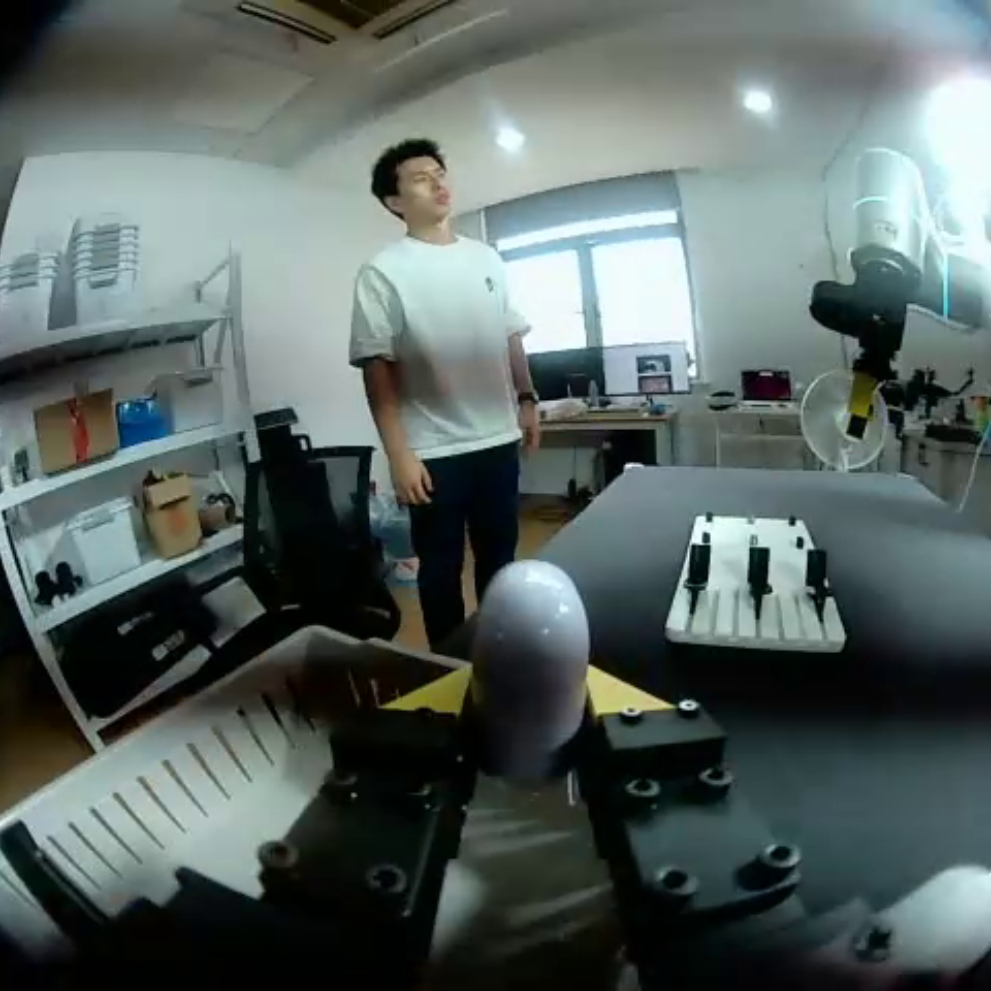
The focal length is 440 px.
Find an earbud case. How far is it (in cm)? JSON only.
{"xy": [529, 665], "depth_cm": 8.1}
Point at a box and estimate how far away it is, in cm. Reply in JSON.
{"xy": [207, 795], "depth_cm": 15.9}
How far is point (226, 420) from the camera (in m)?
1.417
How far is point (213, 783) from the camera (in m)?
0.166
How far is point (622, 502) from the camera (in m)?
0.719
